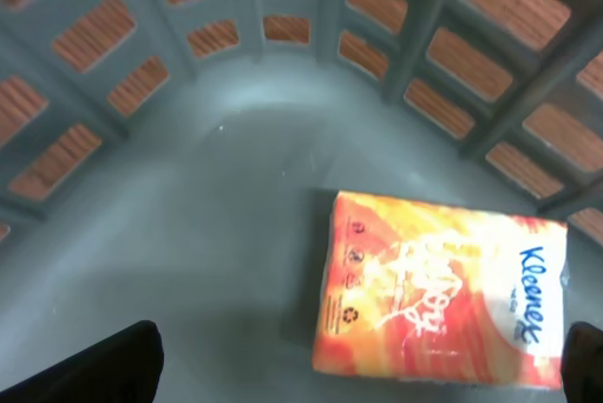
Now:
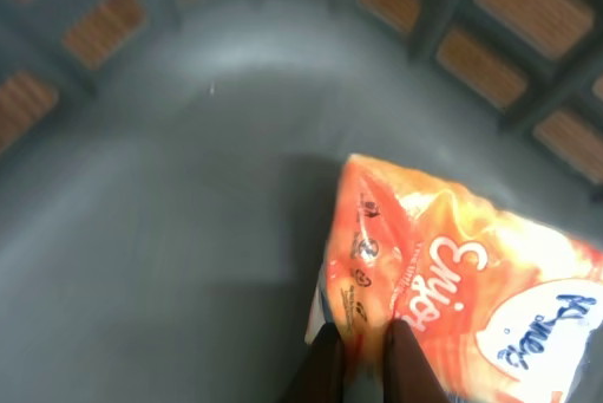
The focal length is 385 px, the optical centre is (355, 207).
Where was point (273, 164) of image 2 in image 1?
[273, 189]
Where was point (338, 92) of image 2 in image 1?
[326, 127]
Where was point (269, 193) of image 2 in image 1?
[270, 212]
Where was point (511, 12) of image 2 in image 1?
[456, 68]
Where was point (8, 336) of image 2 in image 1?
[60, 334]
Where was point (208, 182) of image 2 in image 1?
[220, 205]
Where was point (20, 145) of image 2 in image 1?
[71, 180]
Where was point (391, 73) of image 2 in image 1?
[370, 111]
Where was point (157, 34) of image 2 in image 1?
[178, 86]
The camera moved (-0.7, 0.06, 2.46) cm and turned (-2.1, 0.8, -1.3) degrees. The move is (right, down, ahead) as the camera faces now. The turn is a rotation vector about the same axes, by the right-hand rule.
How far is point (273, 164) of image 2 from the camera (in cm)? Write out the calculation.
Same point in image 1: (273, 189)
Lens distortion: small
With the camera's turn undone = (273, 189) rotated by (2.1, -0.8, 1.3) degrees = (268, 173)
Shift in y = 173 - 164 = 9 px, too small to triangulate
Depth: about 12.5 cm
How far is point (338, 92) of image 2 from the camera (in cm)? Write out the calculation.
Same point in image 1: (326, 127)
Lens distortion: small
With the camera's turn undone = (326, 127) rotated by (2.1, -0.8, 1.3) degrees = (322, 111)
Shift in y = 111 - 92 = 19 px
Pixels from centre = 111 - 207 = -96 px
Depth = (focal length * move down - pixels from centre * move ahead) / shift = (385 * 0.06 - (-96) * 2.46) / 19 = (23.1 - (-236.16)) / 19 = 259.26 / 19 = 13.6 cm
